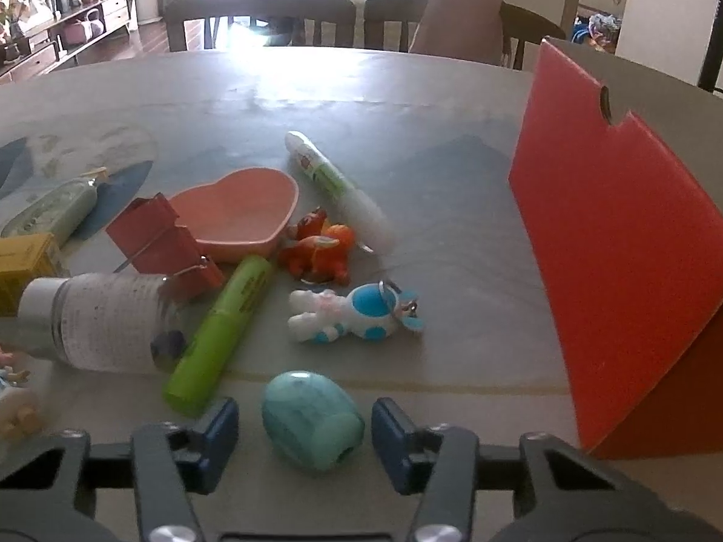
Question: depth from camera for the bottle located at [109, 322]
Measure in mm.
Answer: 153 mm.

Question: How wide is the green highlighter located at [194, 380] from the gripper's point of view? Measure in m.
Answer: 0.017 m.

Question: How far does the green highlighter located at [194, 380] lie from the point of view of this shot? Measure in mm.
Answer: 162 mm.

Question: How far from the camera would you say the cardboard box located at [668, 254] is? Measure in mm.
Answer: 105 mm.

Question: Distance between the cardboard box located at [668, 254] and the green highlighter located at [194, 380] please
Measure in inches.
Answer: 6.6 in.

